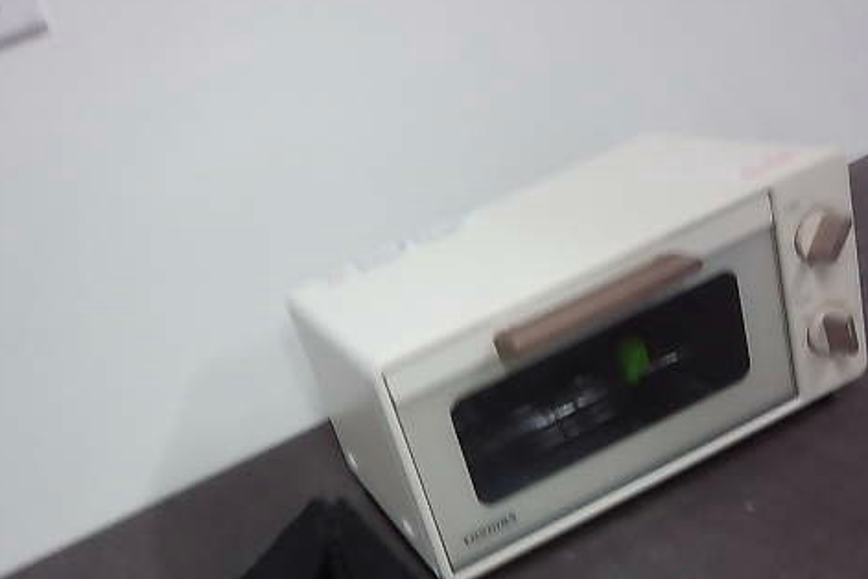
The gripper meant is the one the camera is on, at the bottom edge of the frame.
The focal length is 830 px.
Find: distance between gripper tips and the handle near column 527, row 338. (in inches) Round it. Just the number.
16
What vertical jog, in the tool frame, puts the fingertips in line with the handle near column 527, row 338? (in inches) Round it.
4 down
